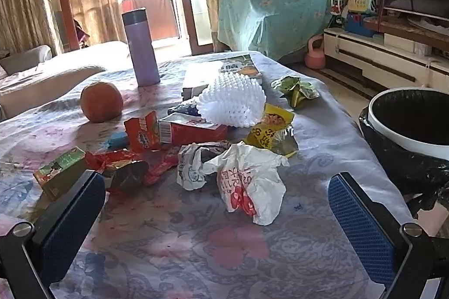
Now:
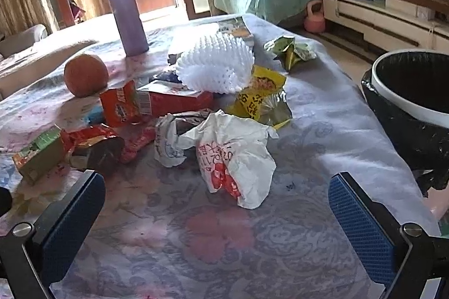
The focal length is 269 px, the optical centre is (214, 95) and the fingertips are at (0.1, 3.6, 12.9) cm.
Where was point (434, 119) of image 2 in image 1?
[422, 149]
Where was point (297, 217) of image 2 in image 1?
[304, 232]
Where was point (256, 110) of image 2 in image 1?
[268, 143]
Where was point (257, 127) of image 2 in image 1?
[272, 156]
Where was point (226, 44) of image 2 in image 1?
[243, 84]
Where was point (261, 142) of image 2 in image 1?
[274, 169]
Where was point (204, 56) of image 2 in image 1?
[223, 94]
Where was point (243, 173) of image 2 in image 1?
[260, 194]
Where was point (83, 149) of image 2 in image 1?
[109, 171]
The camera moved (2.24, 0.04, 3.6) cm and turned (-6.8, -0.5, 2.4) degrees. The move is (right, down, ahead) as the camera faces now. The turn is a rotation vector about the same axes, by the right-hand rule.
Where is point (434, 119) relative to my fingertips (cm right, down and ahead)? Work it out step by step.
Match in image 1: (422, 149)
Lens distortion: too large to triangulate
Depth by eye ≈ 19.0 cm
Right of the camera ≈ 20.9 cm
Down from the camera ≈ 2.2 cm
Offset = (right, down, depth) - fingertips = (20.9, 2.2, 19.0) - (0.1, 3.6, 12.9) = (20.8, -1.4, 6.1) cm
Between the fingers? no
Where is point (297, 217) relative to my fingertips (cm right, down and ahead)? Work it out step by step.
Match in image 1: (304, 232)
Lens distortion: too large to triangulate
Depth by eye ≈ 17.0 cm
Right of the camera ≈ 5.9 cm
Down from the camera ≈ 8.6 cm
Offset = (right, down, depth) - fingertips = (5.9, 8.6, 17.0) - (0.1, 3.6, 12.9) = (5.8, 5.0, 4.1) cm
Between the fingers? no
